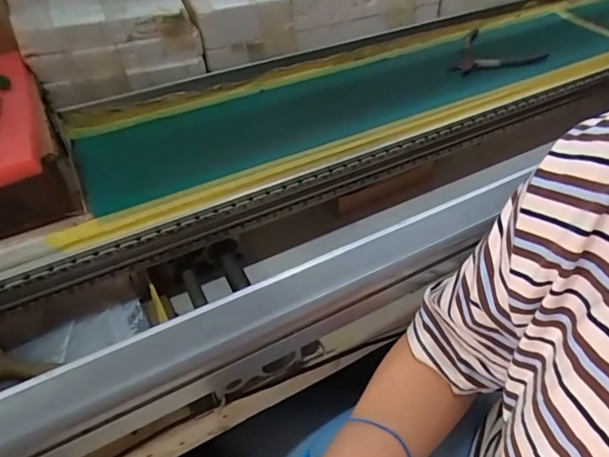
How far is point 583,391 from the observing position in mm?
209

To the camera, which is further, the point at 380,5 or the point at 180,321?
the point at 380,5

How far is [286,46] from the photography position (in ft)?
2.409

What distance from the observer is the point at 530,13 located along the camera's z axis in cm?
72.4

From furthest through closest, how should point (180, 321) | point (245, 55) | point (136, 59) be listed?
point (245, 55)
point (136, 59)
point (180, 321)

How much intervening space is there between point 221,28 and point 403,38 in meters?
0.277

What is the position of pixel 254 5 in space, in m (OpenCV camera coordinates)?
(-0.071, -0.327, 0.650)

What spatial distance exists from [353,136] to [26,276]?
34.7 centimetres

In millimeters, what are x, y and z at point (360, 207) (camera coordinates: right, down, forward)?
(76, -27, 578)

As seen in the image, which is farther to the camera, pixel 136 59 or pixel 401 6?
pixel 401 6

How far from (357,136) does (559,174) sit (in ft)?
0.914

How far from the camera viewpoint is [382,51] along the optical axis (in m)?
0.640

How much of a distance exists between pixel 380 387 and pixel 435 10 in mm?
722

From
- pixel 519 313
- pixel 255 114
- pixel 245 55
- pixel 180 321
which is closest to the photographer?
pixel 519 313

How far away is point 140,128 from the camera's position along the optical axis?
1.733 ft

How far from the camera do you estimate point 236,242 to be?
0.511 metres

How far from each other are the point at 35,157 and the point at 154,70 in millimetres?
256

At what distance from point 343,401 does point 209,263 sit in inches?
9.33

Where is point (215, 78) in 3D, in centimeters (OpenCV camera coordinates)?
(-11.0, -18.8, 56.1)

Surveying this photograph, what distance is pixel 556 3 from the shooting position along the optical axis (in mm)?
735

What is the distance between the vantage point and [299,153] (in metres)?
0.476

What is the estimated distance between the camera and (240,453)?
51.5 centimetres

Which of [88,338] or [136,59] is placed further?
[136,59]
